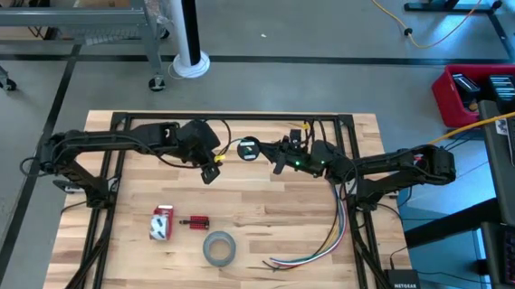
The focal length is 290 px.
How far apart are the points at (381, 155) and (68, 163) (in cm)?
78.5
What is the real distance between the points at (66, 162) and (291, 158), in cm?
58.9
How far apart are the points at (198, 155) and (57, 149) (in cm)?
35.0
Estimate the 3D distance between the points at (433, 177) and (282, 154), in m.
0.36
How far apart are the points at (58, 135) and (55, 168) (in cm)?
8.0
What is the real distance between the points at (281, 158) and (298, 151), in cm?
8.4
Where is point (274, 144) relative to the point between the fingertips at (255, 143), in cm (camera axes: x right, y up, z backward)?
5.7, -0.3, 0.7
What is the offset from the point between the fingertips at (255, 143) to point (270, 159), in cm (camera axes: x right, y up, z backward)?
4.2, -5.0, 1.5
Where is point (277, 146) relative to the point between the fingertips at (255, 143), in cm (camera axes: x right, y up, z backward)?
5.9, -1.3, 4.4
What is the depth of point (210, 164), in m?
0.80
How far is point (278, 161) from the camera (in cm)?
78.2
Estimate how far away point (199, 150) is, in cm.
80.0
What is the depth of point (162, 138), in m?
0.71
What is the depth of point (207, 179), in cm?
80.2
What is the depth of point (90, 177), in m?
0.87
